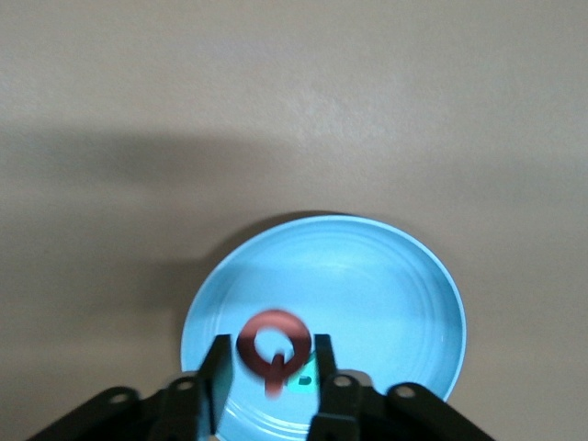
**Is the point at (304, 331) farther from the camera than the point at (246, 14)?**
No.

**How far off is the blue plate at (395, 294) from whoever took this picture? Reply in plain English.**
25.8 cm or so.

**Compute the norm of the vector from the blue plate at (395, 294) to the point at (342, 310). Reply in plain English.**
They're about 4.0 cm apart.

